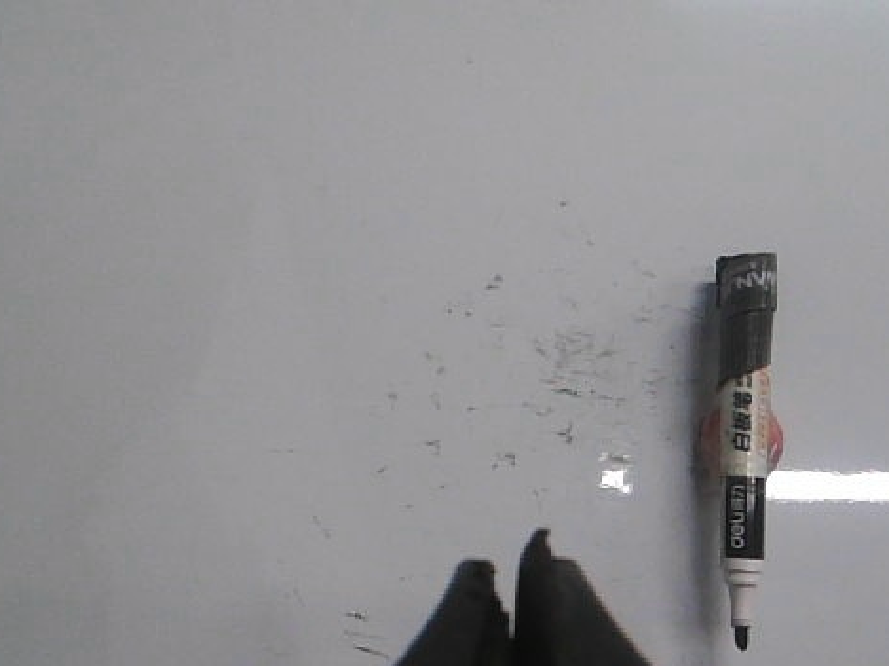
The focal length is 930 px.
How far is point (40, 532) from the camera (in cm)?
36.5
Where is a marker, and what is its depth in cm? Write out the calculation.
Location: (745, 279)
Edges: (746, 255), (746, 647)
Apparent size = 647 - 255 = 392 px
Actual size ~ 13.6 cm
Distance from the camera = focal length * actual size / apparent size = 930 * 13.6 / 392 = 32.3 cm
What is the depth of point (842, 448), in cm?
35.6
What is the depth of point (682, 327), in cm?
35.6
